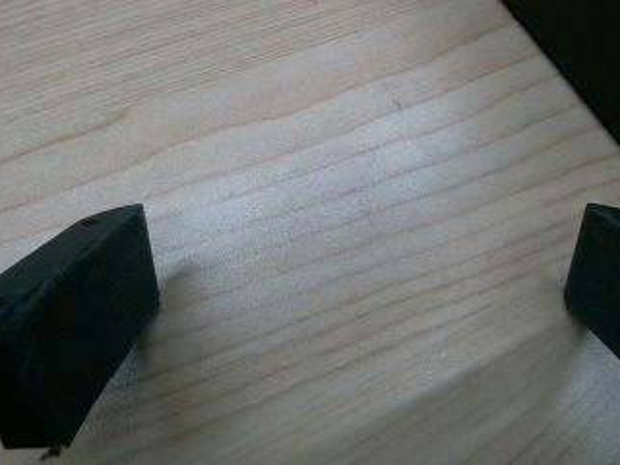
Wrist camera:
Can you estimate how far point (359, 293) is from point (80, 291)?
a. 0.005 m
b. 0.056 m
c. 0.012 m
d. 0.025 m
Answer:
b
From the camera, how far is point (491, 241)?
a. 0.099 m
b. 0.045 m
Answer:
a
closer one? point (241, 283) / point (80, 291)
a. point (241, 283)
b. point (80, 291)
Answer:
b
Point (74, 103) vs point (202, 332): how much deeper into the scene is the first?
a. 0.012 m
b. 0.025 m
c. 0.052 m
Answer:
b
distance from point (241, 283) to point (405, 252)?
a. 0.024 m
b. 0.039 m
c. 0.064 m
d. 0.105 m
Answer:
b
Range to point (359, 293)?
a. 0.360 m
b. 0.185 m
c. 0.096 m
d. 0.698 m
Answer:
c
